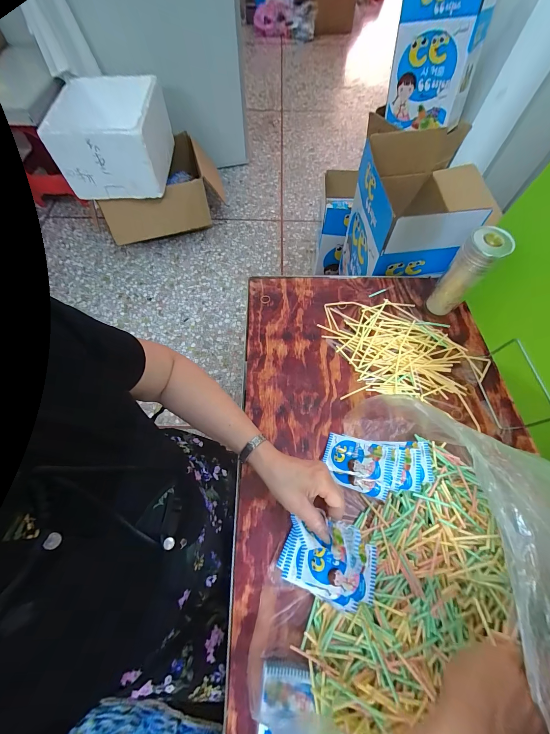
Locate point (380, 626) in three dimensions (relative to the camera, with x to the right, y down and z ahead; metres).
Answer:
(0.137, 0.338, 0.372)

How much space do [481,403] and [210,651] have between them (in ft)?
2.017

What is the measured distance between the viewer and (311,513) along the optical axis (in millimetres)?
350

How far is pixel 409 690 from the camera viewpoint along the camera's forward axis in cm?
34.0

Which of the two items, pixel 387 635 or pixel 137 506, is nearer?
pixel 137 506

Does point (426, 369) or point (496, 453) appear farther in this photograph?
point (426, 369)

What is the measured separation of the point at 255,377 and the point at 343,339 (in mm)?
202

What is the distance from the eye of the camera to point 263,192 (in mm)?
1757

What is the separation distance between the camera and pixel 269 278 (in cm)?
68.1

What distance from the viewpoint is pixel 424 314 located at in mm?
627

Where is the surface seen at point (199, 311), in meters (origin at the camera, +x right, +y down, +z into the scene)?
(-0.377, -0.277, 1.416)

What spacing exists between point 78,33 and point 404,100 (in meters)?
1.608

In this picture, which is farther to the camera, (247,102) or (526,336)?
(247,102)

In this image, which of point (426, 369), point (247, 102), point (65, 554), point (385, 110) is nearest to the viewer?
point (65, 554)

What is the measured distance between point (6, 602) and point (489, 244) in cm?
67.8

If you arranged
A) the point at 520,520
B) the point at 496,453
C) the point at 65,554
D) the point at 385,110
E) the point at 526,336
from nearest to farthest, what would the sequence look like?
the point at 65,554, the point at 520,520, the point at 496,453, the point at 526,336, the point at 385,110

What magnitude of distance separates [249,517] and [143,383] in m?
0.273

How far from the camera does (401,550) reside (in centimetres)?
41.1

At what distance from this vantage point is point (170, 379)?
1.292 ft

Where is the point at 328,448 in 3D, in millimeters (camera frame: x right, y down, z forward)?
(95, 143, 503)

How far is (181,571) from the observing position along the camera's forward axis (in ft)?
1.180

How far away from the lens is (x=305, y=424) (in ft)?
1.738

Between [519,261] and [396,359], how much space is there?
366mm
